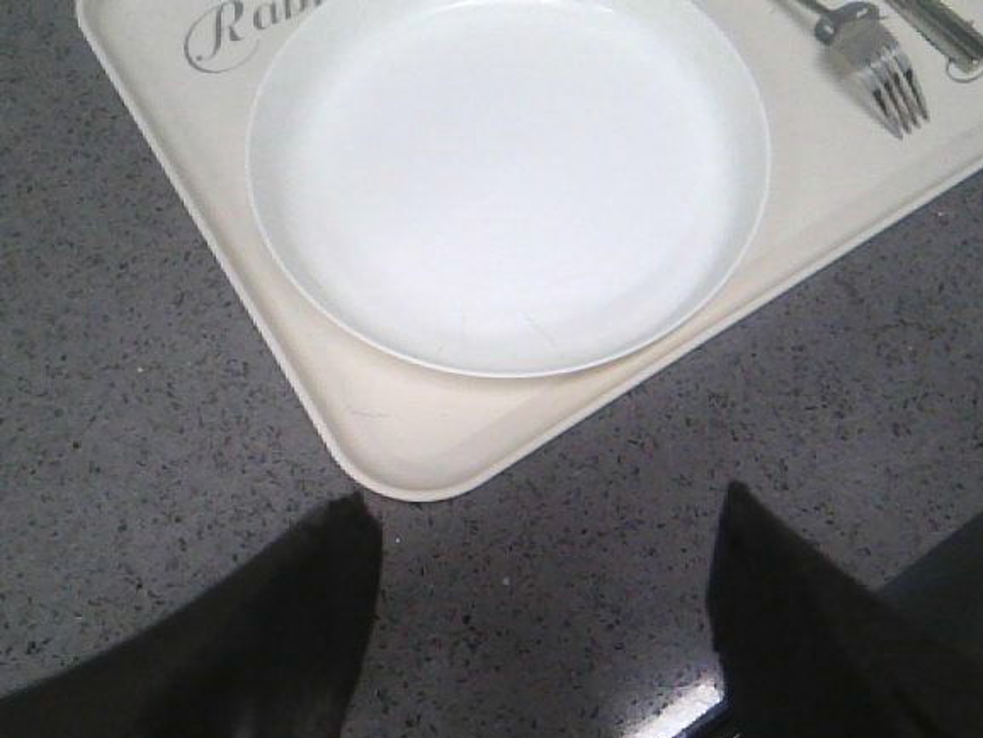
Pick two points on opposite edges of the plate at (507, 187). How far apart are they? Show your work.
Actual size ≈ 18.1 cm
Edge pixels: (249, 188), (766, 188)
Apparent size = 766 - 249 = 517 px
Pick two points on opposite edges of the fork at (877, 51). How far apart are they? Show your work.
Actual size ≈ 2.2 cm
Edge pixels: (849, 69), (895, 40)
Apparent size = √((895 - 849)² + (69 - 40)²) = 54 px
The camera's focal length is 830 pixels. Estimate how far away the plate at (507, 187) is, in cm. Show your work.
Depth = focal length · actual size / apparent size = 830 · 18.1 / 517 = 29.1 cm
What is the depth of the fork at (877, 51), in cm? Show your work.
Depth = focal length · actual size / apparent size = 830 · 2.2 / 54 = 33.8 cm
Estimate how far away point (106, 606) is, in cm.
25.4
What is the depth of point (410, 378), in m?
0.282
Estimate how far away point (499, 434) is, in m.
0.276
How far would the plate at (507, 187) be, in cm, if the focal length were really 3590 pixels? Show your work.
Depth = focal length · actual size / apparent size = 3590 · 18.1 / 517 = 125.7 cm
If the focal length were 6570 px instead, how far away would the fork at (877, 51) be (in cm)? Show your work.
Depth = focal length · actual size / apparent size = 6570 · 2.2 / 54 = 267.7 cm
